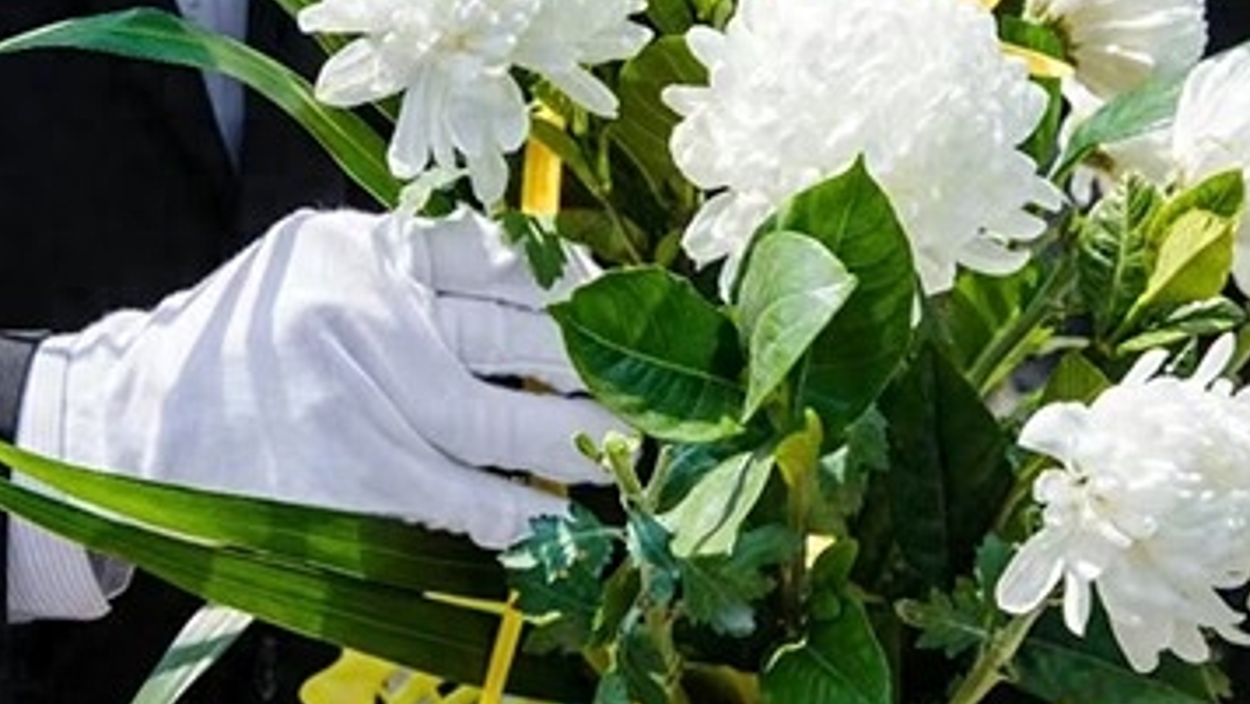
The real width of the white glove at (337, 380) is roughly 10cm.
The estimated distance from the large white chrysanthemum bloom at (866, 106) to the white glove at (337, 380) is 23cm.
